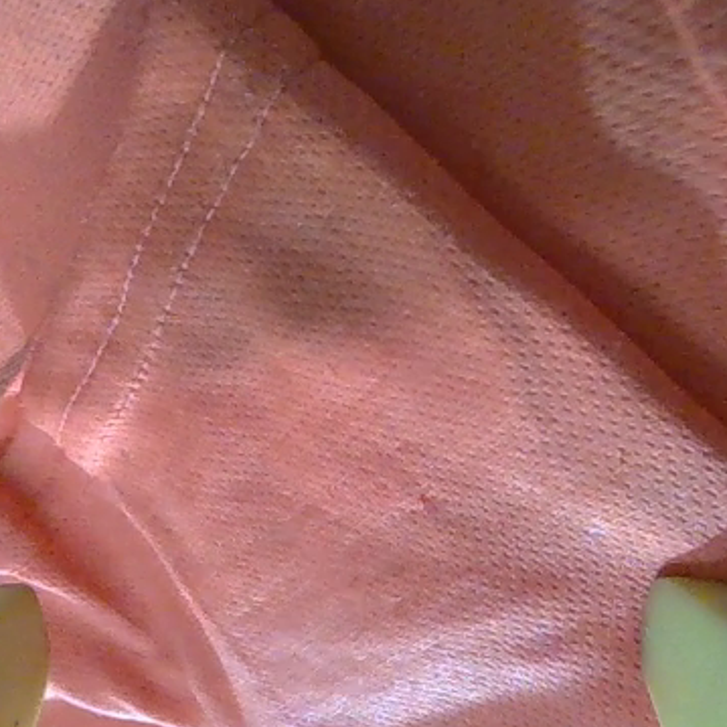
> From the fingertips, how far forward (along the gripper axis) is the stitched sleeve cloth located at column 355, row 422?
The fingertips would draw level with the stitched sleeve cloth located at column 355, row 422 after a forward move of 1.6 centimetres.
